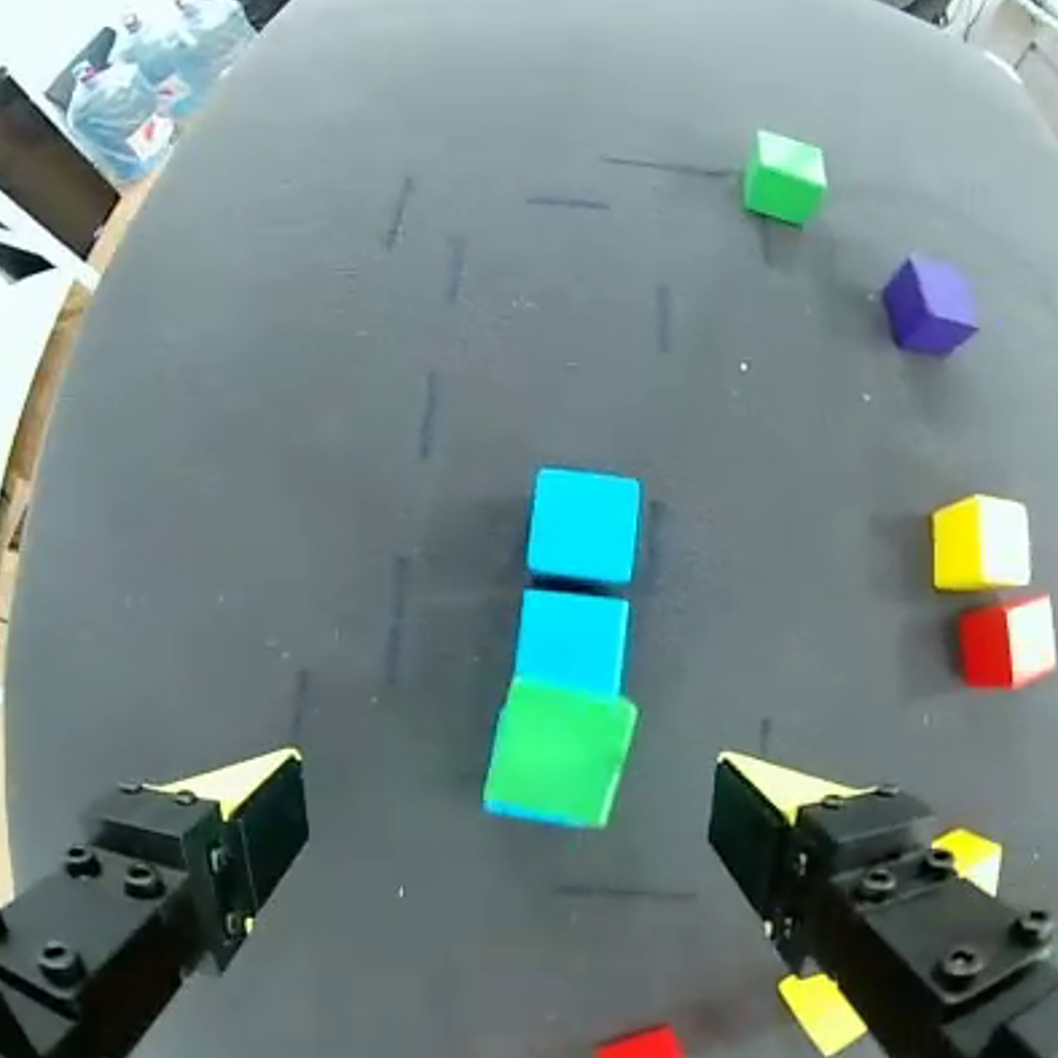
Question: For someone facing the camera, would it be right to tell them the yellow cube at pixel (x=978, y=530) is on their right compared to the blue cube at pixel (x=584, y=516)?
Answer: no

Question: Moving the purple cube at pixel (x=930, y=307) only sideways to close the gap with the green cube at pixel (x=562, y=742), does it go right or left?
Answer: left

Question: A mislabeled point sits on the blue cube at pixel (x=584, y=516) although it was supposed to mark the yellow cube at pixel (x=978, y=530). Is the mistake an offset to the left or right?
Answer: left

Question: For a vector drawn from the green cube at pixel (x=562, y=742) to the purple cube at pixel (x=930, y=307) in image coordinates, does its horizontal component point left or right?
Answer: right

